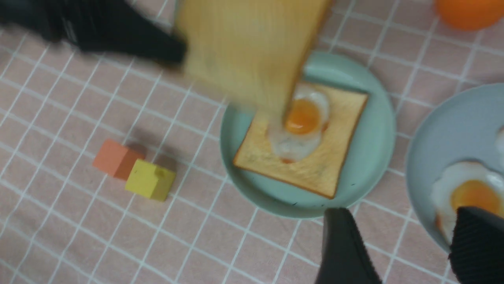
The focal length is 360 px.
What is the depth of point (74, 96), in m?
0.50
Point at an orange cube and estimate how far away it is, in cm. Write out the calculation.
Location: (116, 158)
Edges: (98, 151), (132, 167)
Size in the image = sqrt((132 - 98)**2 + (167 - 151)**2) = 38 px
True size ~ 4.3 cm
Distance = focal length * true size / size in the image = 360 * 4.3 / 38 = 40.7 cm
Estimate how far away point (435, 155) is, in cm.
36.4
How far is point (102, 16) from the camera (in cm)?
24.7
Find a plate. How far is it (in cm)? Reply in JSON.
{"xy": [331, 70], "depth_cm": 41.0}
